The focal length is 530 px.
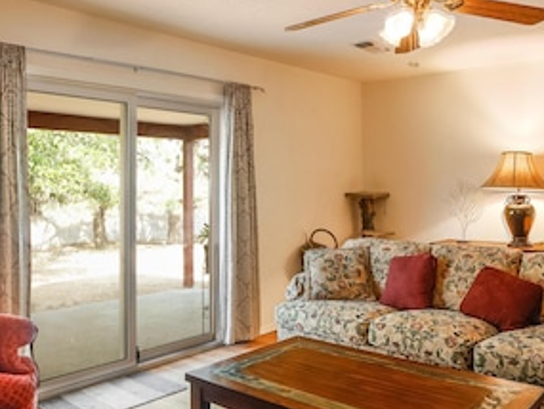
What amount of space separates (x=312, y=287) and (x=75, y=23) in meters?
2.41

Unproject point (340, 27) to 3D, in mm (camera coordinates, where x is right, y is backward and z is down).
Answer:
(508, -3873, -1275)

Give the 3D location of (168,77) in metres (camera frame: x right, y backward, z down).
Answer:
(-0.77, -4.12, -0.96)

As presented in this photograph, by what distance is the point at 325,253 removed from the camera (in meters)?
4.04

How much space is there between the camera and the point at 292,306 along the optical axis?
380 cm

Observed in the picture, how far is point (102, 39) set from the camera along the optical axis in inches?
146

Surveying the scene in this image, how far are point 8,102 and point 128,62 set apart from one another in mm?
925

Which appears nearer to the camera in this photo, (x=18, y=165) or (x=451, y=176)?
(x=18, y=165)

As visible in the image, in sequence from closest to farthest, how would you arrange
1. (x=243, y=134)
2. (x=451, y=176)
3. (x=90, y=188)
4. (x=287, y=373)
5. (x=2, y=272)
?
(x=287, y=373) → (x=2, y=272) → (x=90, y=188) → (x=243, y=134) → (x=451, y=176)

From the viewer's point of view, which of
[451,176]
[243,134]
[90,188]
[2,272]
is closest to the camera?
[2,272]

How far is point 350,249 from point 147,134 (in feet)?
5.84

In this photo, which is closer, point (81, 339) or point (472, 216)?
point (81, 339)

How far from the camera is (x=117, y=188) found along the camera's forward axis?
3.89 metres

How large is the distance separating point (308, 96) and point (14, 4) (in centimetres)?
272

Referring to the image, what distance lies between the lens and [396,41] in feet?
8.21

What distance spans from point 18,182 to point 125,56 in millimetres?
1165

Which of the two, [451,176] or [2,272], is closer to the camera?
[2,272]

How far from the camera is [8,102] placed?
3206mm

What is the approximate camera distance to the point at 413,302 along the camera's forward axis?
353cm

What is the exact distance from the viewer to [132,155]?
3.91m

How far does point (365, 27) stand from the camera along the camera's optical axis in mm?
3851

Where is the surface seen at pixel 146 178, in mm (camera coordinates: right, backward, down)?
(-938, -4085, -190)

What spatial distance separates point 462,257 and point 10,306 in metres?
2.89
